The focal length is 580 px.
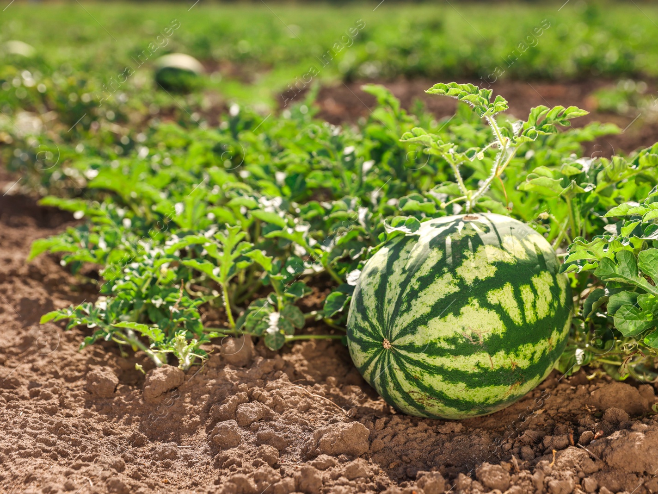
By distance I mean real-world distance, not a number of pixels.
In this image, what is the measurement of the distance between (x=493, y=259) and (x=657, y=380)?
0.94 metres

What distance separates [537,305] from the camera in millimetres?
2047

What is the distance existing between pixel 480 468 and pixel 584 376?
842 millimetres

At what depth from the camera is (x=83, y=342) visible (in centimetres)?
250

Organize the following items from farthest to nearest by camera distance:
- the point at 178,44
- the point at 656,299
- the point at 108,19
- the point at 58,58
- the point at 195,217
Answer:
the point at 108,19 > the point at 178,44 > the point at 58,58 > the point at 195,217 > the point at 656,299

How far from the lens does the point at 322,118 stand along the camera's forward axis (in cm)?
623

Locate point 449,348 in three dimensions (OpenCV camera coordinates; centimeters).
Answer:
(41, 34, 199)

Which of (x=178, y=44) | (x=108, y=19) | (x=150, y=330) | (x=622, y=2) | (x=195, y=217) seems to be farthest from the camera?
(x=622, y=2)

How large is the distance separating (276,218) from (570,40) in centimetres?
866

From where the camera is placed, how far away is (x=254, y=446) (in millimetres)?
2067

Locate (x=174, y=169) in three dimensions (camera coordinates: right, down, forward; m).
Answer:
(-0.95, -0.47, 3.56)

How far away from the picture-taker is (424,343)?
2014 mm

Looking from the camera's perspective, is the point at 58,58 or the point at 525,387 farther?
the point at 58,58

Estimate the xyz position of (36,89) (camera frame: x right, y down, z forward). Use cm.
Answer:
(-261, -141, 518)

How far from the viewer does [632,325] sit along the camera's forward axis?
1969 mm

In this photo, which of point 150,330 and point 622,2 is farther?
point 622,2

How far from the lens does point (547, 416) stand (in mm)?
2267

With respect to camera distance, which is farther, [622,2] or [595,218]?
[622,2]

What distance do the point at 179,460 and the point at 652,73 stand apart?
8.35 m

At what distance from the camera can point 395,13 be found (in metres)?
16.6

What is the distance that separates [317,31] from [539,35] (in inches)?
200

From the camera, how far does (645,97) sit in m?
6.86

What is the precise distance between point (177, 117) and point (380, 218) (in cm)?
404
